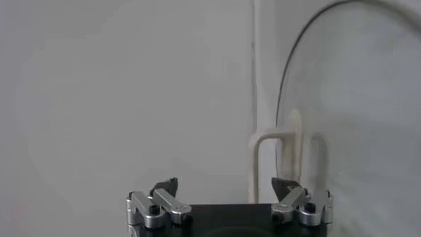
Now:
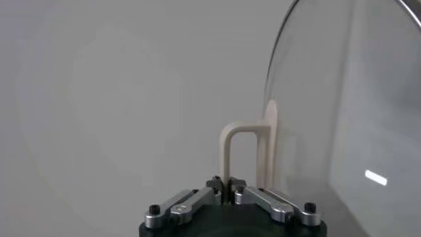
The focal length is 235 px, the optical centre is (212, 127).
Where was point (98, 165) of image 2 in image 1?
[29, 200]
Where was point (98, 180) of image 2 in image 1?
[30, 216]
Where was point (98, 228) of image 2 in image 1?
out of view
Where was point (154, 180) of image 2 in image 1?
[89, 210]
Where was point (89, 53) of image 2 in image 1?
[11, 88]
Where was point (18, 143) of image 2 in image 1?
out of view
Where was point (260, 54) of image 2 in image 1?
[178, 80]
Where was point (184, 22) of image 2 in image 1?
[103, 55]
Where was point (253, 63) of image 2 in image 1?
[173, 89]
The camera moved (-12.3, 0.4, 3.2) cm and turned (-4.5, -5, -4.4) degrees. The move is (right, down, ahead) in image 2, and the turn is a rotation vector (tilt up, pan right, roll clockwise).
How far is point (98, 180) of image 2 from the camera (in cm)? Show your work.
Match in image 1: (30, 216)
Lens distortion: small
Without the rotation = (30, 216) rotated by (4.5, 5, 4.4) degrees = (59, 179)
Disparity in x = 59 - 98 = -39 px
Pixels from centre = 59 - 212 = -153 px
Depth = (focal length * move right - pixels from centre * move ahead) / disparity = (235 * (-12.3) - (-153) * 3.2) / (-39) = (-2890.5 - (-489.6)) / (-39) = -2400.9 / (-39) = 61.6 cm
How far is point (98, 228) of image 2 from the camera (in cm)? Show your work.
Match in image 1: out of view, so can't triangulate
Estimated depth ≈ 65.1 cm
